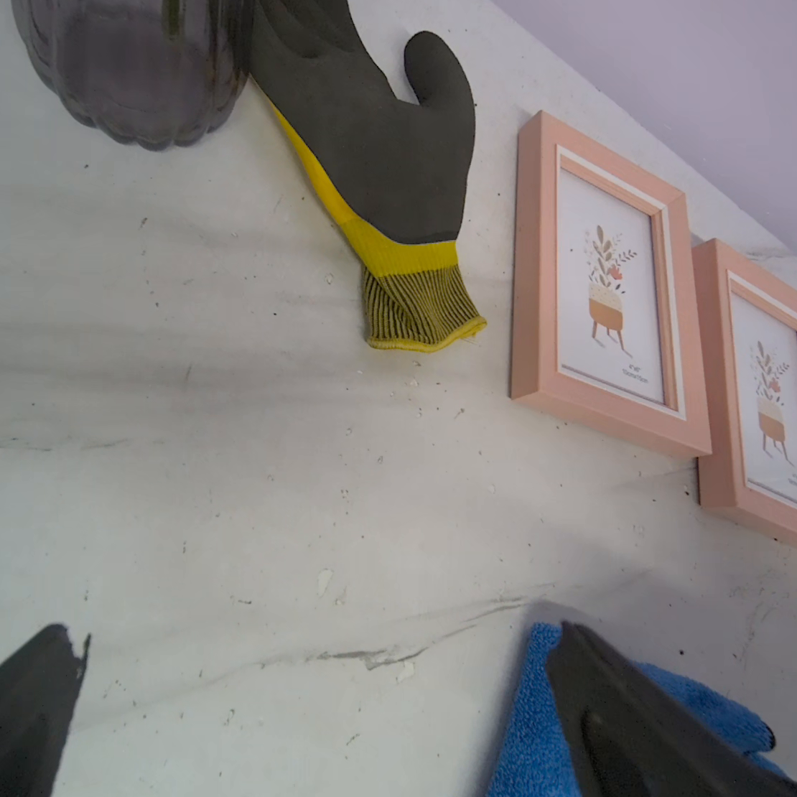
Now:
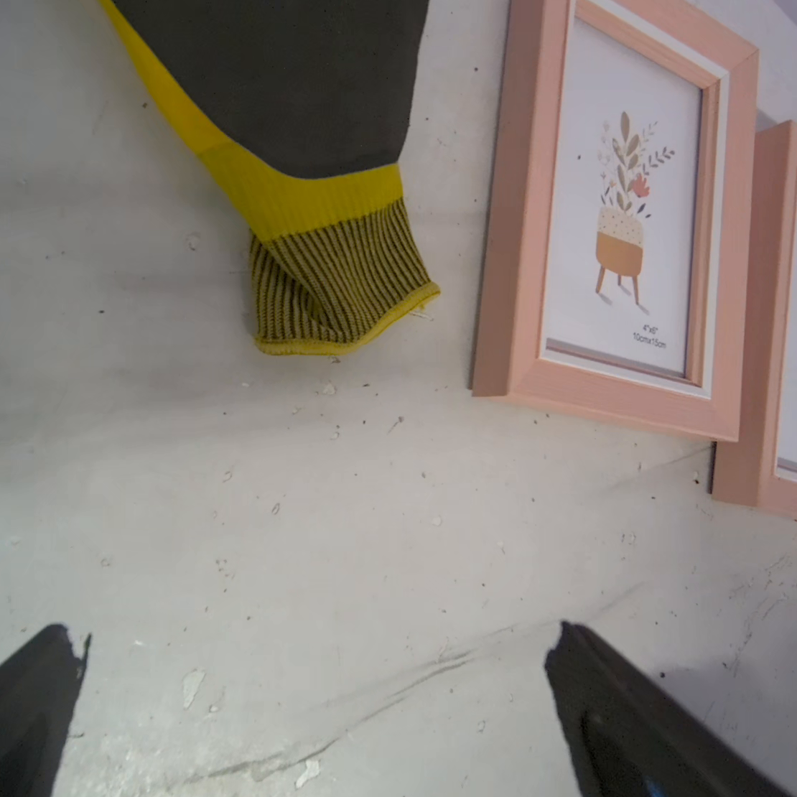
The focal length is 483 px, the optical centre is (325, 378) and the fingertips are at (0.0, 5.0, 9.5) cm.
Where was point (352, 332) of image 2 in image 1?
[433, 338]
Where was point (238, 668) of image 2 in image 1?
[355, 574]
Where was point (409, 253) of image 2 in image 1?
[465, 298]
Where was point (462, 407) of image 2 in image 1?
[504, 408]
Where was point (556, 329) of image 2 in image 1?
[567, 358]
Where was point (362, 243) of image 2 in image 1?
[436, 286]
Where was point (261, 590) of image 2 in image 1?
[371, 518]
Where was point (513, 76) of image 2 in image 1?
[524, 198]
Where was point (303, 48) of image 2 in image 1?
[401, 171]
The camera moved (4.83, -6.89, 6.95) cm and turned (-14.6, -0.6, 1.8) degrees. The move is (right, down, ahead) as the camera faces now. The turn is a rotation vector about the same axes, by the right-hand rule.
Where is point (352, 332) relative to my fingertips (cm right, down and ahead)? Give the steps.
Match in image 1: (433, 338)
Lens distortion: small
Corrected for the turn = (433, 338) rotated by (14.6, 0.6, -1.8) degrees = (441, 205)
Shift in y = 205 - 332 = -127 px
Pixels from centre = 205 - 378 = -173 px
Depth = (focal length * move down - pixels from centre * move ahead) / shift = (483 * (-6.89) - (-173) * 6.95) / (-127) = (-3327.87 - (-1202.35)) / (-127) = -2125.52 / (-127) = 16.7 cm
Right of the camera = (x - centre x) * depth / focal length = (352 - 325) * 16.7 / 483 = 0.9 cm
Down from the camera = (y - centre y) * depth / focal length = (332 - 378) * 16.7 / 483 = -1.6 cm
Offset = (right, down, depth) - fingertips = (0.9, -1.6, 16.7) - (0.0, 5.0, 9.5) = (0.9, -6.6, 7.2) cm
Between the fingers? no
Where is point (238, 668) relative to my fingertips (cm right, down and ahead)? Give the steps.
Match in image 1: (355, 574)
Lens distortion: small
Corrected for the turn = (355, 574) rotated by (14.6, 0.6, -1.8) degrees = (362, 441)
Shift in y = 441 - 668 = -227 px
Pixels from centre = 441 - 378 = 63 px
Depth = (focal length * move down - pixels from centre * move ahead) / shift = (483 * (-6.89) - 63 * 6.95) / (-227) = (-3327.87 - 437.85) / (-227) = -3765.72 / (-227) = 16.6 cm
Right of the camera: about -3.0 cm
Down from the camera: about 9.4 cm
Offset = (right, down, depth) - fingertips = (-3.0, 9.4, 16.6) - (0.0, 5.0, 9.5) = (-3.0, 4.4, 7.1) cm
Between the fingers? no
